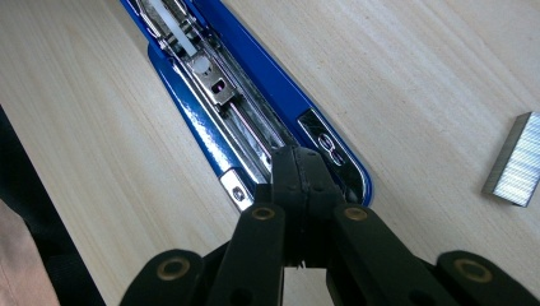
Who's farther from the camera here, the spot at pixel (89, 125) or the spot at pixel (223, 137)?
the spot at pixel (89, 125)
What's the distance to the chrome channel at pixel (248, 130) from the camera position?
approx. 0.127 meters
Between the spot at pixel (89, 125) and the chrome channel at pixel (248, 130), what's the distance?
approx. 0.104 meters
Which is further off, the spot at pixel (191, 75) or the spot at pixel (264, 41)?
the spot at pixel (264, 41)
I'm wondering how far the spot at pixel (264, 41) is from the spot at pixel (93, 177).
approx. 0.124 meters
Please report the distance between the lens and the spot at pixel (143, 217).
approx. 0.151 meters
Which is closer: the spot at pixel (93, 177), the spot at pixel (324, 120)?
the spot at pixel (324, 120)
